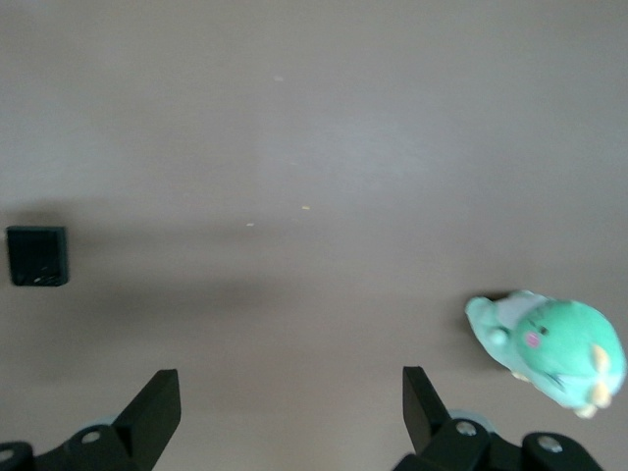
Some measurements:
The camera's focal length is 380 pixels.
(1) Along the approach axis only, how far from the fingertips to the toy @ x=554, y=351? Reply in plain English.
Solution: Estimated 22.7 centimeters.
(2) Quick one: lateral offset from the jaws to the toy @ x=554, y=351? Reply in plain English.
Solution: I'd say 26.8 centimeters right.
